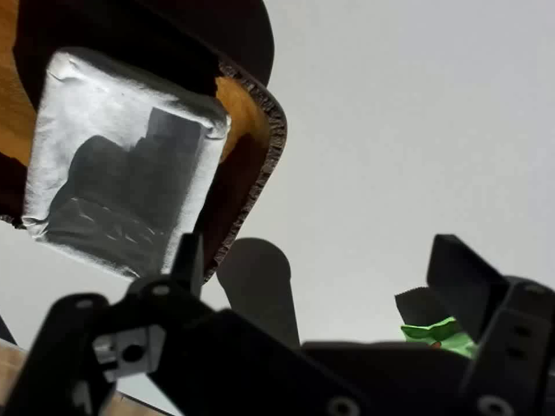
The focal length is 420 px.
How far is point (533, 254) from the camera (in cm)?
43.8
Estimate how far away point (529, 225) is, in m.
0.426
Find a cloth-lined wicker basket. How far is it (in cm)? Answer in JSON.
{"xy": [125, 164], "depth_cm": 42.9}
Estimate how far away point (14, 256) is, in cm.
54.7
